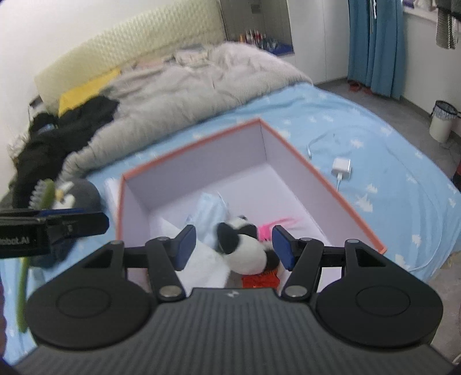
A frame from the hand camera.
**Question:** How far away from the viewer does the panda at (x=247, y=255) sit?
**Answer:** Close to 9.7 inches.

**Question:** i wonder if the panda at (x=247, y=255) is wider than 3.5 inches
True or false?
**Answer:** false

